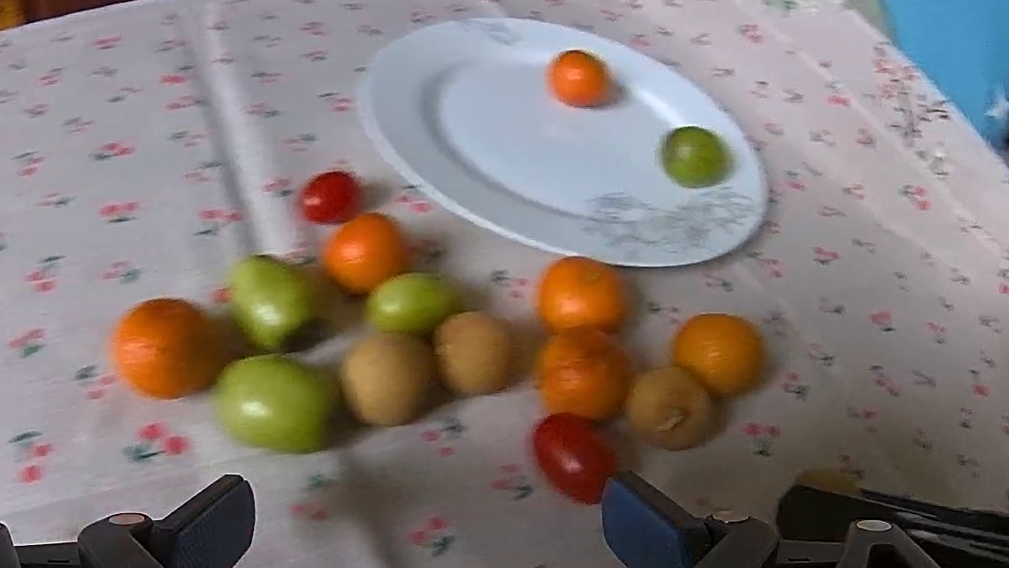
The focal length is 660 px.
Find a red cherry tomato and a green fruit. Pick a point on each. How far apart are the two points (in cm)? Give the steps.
Red cherry tomato: pixel (574, 457), depth ≈ 18.3 cm
Green fruit: pixel (275, 402), depth ≈ 17.7 cm
Offset across the image ≈ 8.5 cm
Depth offset = 18.3 - 17.7 = 0.6 cm
Distance = √(offset across the image² + depth offset²) = √(8.5² + 0.6²) = 8.5 cm
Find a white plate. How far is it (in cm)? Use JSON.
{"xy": [462, 111], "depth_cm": 30.9}
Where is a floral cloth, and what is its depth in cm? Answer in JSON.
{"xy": [43, 178], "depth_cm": 25.0}
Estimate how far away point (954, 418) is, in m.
0.230
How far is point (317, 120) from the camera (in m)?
0.296
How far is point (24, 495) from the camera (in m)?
0.164
